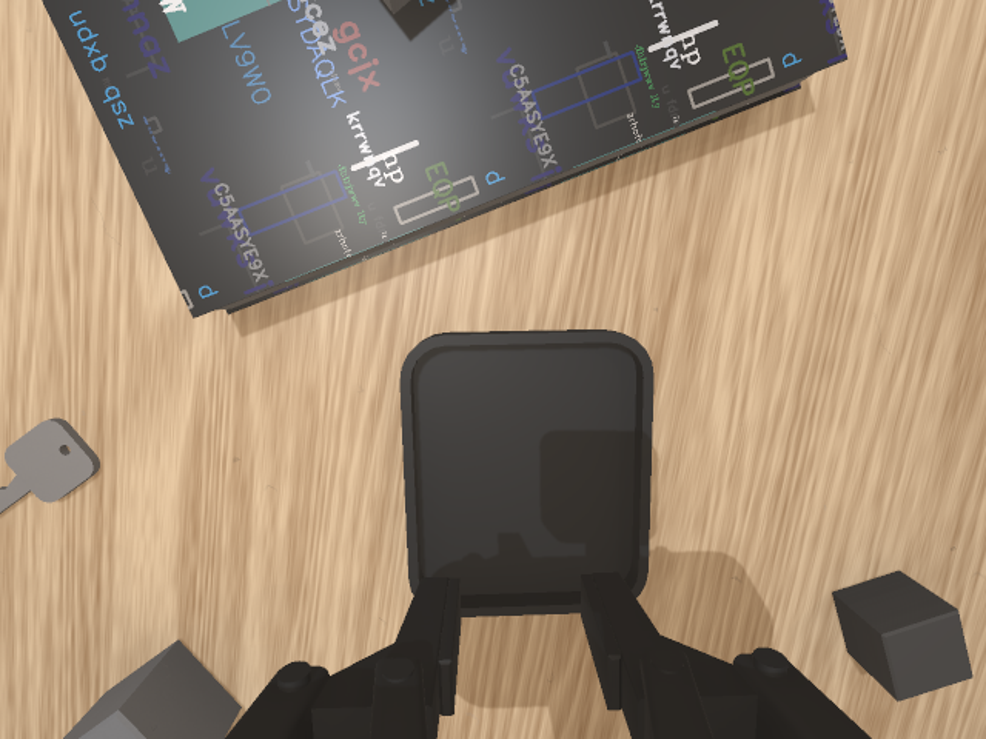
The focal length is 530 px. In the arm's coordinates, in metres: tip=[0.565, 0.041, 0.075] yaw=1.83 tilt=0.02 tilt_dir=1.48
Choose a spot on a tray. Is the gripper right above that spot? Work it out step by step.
Tray: at (527, 465)
Going straight down, the gripper lands at: (500, 454)
Gap right in the picture ≈ 0.010 m
Gap up in the picture ≈ -0.005 m
Picture right, in the arm's axes = (cos(yaw), sin(yaw)) = (cos(1.83), sin(1.83)) = (-0.256, 0.967)
Picture up, in the arm's axes = (-sin(yaw), cos(yaw)) = (-0.967, -0.256)
Move = gap right × picture right + gap up × picture up = 0.010 × (-0.256, 0.967) + (-0.005) × (-0.967, -0.256) = (0.002, 0.011) m
New position = tip + move = (0.565, 0.041) + (0.002, 0.011) = (0.567, 0.052) m
Distance to move = √(0.002² + 0.011²) = 0.011 m
Lined up (within 0.02 m)? 0.011 < 0.02, so yes
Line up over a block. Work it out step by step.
Block: at (162, 702)
Going straight down, the gripper lands at: (500, 454)
Gap right in the picture ≈ -0.124 m
Gap up in the picture ≈ -0.081 m
Picture right, in the arm's axes = (cos(yaw), sin(yaw)) = (cos(1.83), sin(1.83)) = (-0.256, 0.967)
Picture up, in the arm's axes = (-sin(yaw), cos(yaw)) = (-0.967, -0.256)
Move = gap right × picture right + gap up × picture up = -0.124 × (-0.256, 0.967) + (-0.081) × (-0.967, -0.256) = (0.110, -0.099) m
New position = tip + move = (0.565, 0.041) + (0.110, -0.099) = (0.675, -0.058) m
Distance to move = √(0.110² + (-0.099)²) = 0.148 m
Lined up to begin with (within 0.02 m)? 0.148 ≥ 0.02, so no
